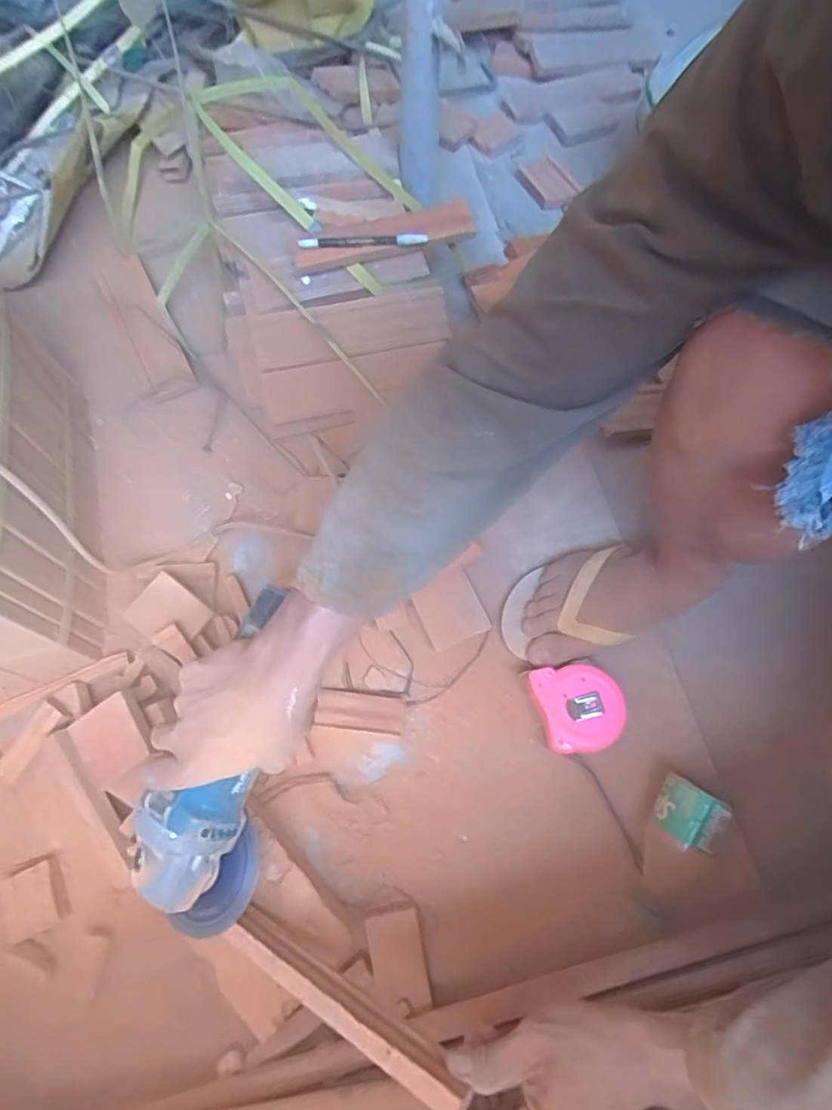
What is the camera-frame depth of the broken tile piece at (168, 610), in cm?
58.3
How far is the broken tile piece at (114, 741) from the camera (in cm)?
52.0
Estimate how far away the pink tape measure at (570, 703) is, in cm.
56.3
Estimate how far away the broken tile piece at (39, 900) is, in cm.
50.6
